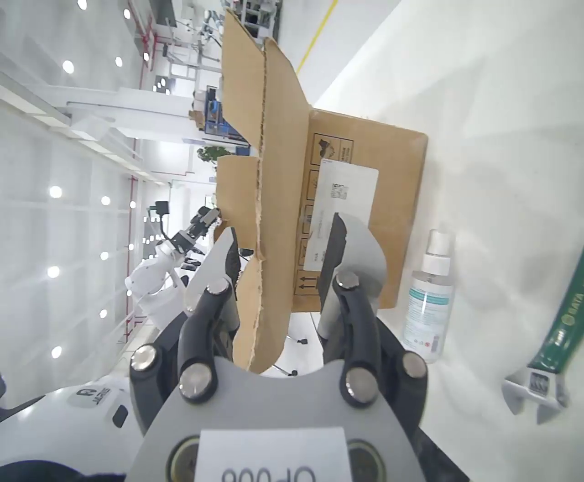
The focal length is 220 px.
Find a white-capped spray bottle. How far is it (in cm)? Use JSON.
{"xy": [429, 301], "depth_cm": 22.2}
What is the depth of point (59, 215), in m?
4.68
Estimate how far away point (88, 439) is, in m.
0.29
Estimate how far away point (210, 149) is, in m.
6.04
